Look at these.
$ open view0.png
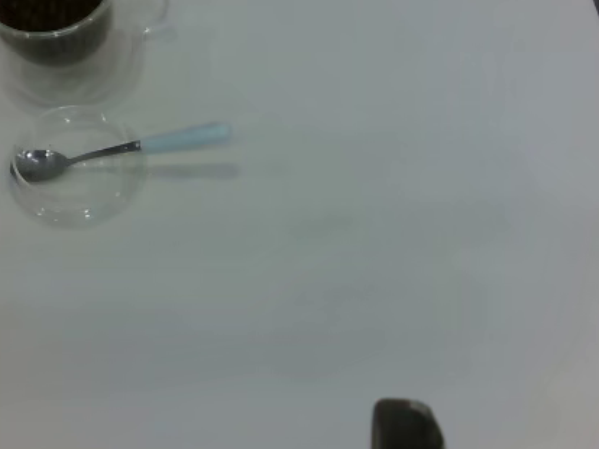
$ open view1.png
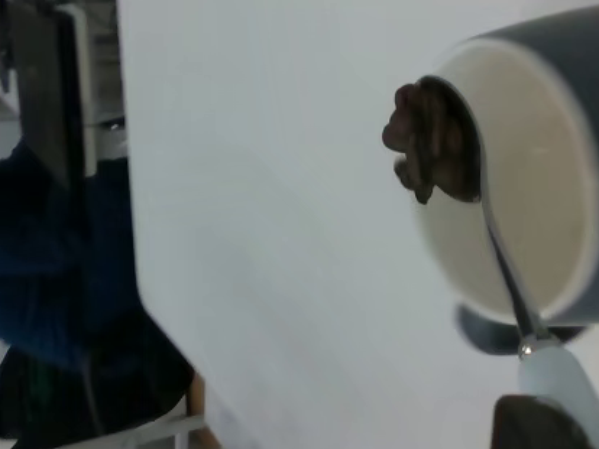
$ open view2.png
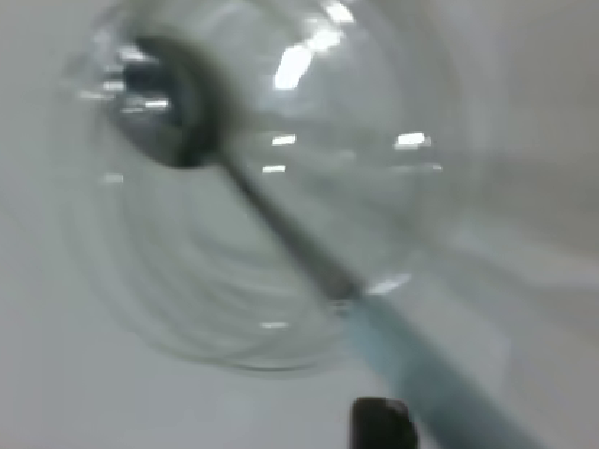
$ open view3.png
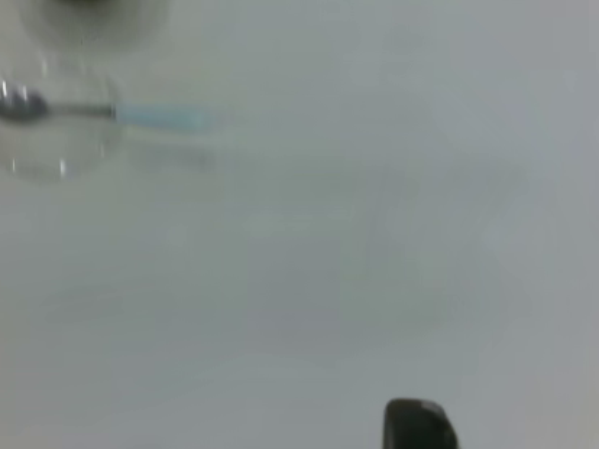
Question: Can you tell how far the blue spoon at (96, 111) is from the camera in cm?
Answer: 55

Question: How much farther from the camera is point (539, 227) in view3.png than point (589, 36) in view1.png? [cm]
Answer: 30

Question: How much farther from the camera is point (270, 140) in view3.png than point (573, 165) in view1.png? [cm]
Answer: 33

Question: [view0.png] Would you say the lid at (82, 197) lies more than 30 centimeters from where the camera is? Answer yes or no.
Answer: Yes

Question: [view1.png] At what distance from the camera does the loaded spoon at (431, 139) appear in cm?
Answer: 17

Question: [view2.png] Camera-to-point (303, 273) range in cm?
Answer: 18

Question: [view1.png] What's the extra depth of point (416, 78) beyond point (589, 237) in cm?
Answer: 19

